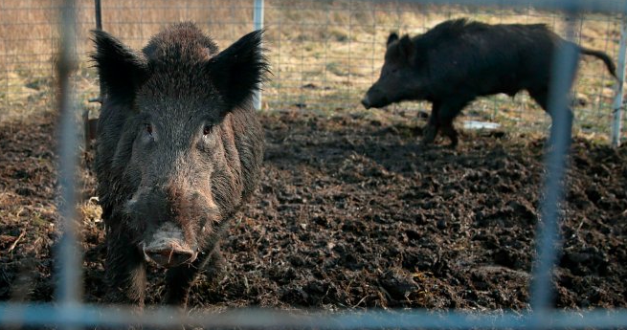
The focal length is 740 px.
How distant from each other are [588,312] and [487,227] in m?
1.55

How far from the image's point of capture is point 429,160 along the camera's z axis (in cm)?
761

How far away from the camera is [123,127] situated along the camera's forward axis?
377 centimetres

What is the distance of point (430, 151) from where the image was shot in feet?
26.0

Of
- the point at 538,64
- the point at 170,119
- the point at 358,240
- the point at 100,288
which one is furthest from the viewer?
the point at 538,64

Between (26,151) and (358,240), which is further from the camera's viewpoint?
(26,151)

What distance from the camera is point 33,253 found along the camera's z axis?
4.66 metres

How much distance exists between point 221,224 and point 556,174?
262 centimetres

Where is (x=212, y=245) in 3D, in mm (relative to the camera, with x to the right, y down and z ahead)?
(-552, 438, 4042)

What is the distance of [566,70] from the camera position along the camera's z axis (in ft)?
5.05

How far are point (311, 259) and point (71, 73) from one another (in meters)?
3.34

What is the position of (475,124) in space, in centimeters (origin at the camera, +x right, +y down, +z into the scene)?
(203, -51, 938)

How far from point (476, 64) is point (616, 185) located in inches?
94.5

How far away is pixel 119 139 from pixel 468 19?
6.09 meters

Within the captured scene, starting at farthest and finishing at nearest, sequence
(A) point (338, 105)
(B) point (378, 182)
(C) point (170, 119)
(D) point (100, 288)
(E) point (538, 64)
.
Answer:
1. (A) point (338, 105)
2. (E) point (538, 64)
3. (B) point (378, 182)
4. (D) point (100, 288)
5. (C) point (170, 119)

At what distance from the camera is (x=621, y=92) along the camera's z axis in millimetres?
8646

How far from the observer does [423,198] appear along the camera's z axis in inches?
249

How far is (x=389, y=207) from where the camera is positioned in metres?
6.09

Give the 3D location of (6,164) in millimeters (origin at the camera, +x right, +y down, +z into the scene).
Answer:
(-2732, -9, 6581)

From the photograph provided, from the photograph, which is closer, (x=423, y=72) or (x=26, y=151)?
(x=26, y=151)

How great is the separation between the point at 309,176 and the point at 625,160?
3175 mm

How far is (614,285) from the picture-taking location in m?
4.70
